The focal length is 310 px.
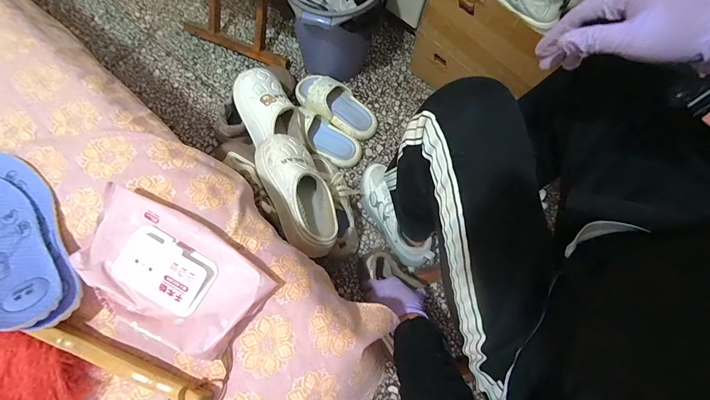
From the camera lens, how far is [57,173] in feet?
1.23

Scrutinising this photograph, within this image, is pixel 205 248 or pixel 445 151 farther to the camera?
pixel 445 151

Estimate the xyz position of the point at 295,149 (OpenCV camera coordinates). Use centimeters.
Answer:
(-11.9, -10.3, 61.8)

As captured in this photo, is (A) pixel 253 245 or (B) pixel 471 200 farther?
(B) pixel 471 200

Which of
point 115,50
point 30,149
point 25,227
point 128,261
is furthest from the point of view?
point 115,50

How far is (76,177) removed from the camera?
14.67 inches

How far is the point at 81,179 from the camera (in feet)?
1.22

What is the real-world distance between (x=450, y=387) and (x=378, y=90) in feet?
2.46

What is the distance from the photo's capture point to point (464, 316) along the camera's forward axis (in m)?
0.39

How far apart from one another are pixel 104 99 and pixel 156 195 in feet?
0.55

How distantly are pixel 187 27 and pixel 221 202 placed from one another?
2.678 feet

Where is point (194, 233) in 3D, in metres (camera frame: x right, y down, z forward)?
(-0.174, 0.036, 0.330)

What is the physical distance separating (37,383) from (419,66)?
0.92 meters

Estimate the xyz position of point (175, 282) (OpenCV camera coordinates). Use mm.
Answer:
(-182, 83, 310)

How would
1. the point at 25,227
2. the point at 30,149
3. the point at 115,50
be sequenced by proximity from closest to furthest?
1. the point at 25,227
2. the point at 30,149
3. the point at 115,50

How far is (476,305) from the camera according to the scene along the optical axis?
37.4cm

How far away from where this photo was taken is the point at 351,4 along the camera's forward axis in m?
0.78

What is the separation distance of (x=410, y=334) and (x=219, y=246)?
30.8cm

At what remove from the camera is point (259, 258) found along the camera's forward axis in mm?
352

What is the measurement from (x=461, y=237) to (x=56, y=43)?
0.64 m

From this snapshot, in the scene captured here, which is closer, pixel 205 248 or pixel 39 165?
pixel 205 248

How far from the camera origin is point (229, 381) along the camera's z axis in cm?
31.2

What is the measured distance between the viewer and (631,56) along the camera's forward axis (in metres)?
0.26
